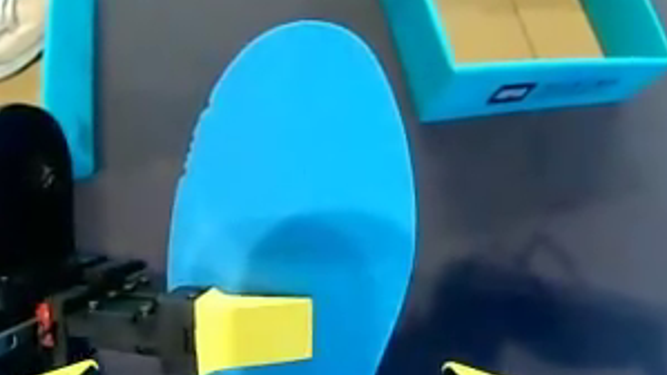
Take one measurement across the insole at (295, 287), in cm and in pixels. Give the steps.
Real size ≈ 8.5 cm
Opposite edges: (167, 263), (401, 308)
Apparent size = √((401 - 167)² + (308 - 263)²) = 238 px
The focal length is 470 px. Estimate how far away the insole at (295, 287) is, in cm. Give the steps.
Depth = focal length · real size / apparent size = 470 · 8.5 / 238 = 16.8 cm
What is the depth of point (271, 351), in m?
0.149
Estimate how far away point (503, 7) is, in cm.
60.0
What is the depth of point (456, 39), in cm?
58.7
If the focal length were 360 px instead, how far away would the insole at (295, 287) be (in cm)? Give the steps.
Depth = focal length · real size / apparent size = 360 · 8.5 / 238 = 12.9 cm
